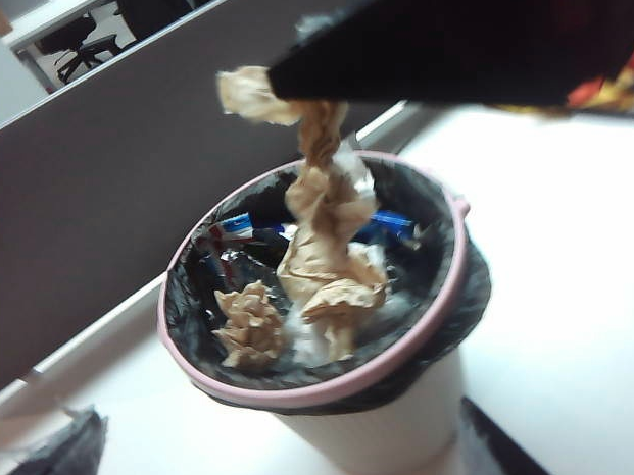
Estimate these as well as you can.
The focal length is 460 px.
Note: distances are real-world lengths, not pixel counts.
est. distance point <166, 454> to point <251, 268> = 35.4 centimeters.
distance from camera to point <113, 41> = 305.6 centimeters.
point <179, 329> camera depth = 35.2 centimeters.
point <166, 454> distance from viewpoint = 59.7 centimeters.
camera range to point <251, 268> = 38.7 centimeters.
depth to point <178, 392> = 65.7 centimeters.
